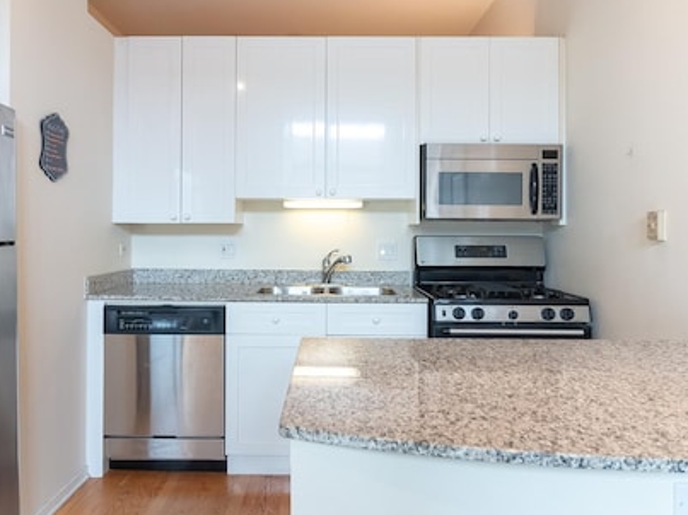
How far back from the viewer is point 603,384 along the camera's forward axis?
1129 millimetres

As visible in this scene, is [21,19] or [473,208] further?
[473,208]

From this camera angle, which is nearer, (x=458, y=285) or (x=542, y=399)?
(x=542, y=399)

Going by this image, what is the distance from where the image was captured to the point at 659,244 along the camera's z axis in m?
2.03

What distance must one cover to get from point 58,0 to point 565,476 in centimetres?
267

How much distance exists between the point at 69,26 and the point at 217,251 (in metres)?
1.50

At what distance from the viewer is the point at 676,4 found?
6.20ft

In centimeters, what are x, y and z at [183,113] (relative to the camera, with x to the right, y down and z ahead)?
(-93, -83, 299)

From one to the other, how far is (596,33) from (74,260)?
274cm

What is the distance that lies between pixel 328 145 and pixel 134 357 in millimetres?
1565

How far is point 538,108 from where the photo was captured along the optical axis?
9.77ft

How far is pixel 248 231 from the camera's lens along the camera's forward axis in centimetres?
339

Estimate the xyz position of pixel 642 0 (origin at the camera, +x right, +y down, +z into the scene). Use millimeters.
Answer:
(1177, -1014, 2104)

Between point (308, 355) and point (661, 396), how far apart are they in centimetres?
78

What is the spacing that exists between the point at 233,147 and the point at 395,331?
1.39 m

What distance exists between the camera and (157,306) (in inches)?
106

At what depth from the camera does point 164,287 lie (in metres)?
3.19

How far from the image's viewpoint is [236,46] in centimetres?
297

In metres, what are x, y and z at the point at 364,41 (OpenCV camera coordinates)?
(0.11, -1.23, 2.99)

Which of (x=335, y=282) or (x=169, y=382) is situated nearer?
(x=169, y=382)

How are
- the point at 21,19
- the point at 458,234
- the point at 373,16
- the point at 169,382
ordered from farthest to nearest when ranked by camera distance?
1. the point at 373,16
2. the point at 458,234
3. the point at 169,382
4. the point at 21,19

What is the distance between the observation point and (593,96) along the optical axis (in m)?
2.60

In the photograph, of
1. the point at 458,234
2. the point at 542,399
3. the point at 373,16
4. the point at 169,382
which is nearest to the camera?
the point at 542,399
